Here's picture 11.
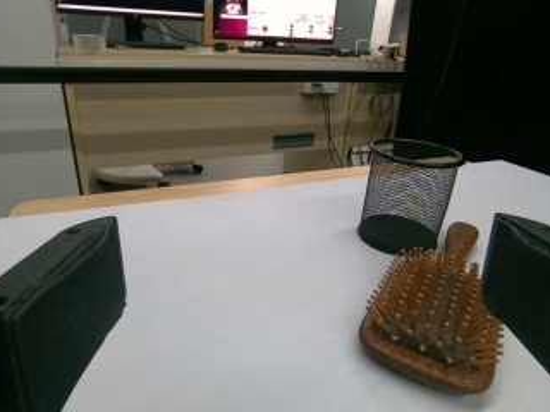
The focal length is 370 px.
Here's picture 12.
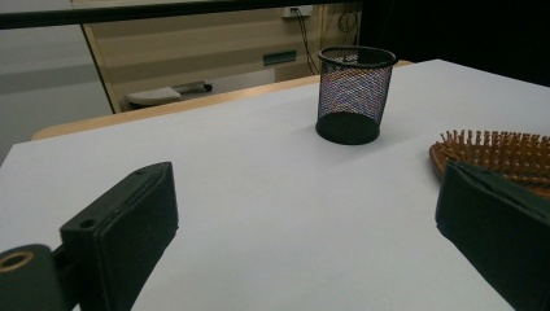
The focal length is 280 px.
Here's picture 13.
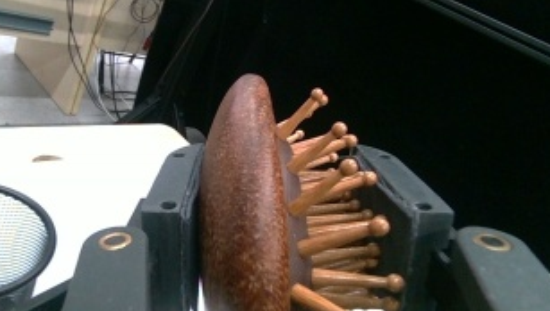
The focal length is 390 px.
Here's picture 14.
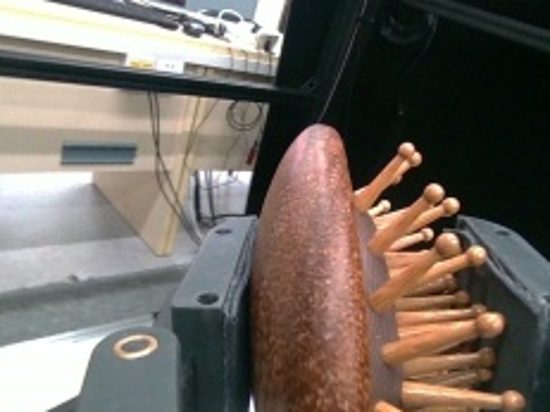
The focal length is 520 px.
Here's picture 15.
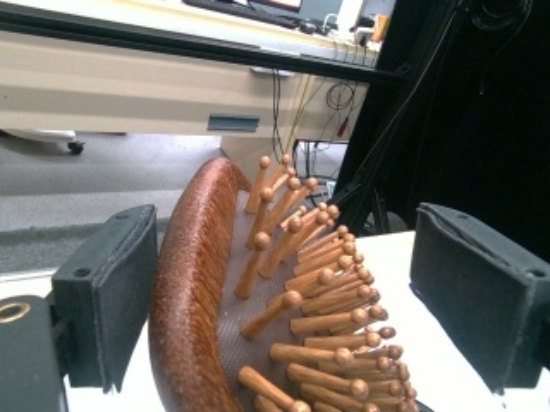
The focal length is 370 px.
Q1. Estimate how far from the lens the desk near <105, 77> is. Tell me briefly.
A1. 43.6 inches.

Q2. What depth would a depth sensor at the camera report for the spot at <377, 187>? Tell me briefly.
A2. Approximately 57.2 inches.

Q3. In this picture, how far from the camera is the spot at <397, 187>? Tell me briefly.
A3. Depth: 58.4 inches.

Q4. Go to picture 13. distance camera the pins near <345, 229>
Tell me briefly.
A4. The depth is 3.5 inches.

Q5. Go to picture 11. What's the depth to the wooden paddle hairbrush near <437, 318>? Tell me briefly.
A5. About 9.7 inches.

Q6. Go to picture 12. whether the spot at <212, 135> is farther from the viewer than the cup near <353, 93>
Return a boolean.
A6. true

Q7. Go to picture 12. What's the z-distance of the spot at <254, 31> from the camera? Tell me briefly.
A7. The camera is 57.7 inches from the spot at <254, 31>.

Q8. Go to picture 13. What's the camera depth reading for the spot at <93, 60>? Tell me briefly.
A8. Its depth is about 60.4 inches.

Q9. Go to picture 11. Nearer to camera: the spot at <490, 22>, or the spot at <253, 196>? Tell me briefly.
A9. The spot at <253, 196> sits closer.

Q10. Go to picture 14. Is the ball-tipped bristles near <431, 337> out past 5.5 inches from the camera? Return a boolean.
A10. false

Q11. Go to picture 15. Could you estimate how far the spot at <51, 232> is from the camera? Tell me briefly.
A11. Maybe 46.0 inches.

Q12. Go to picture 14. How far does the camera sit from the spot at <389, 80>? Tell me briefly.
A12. Maybe 58.1 inches.

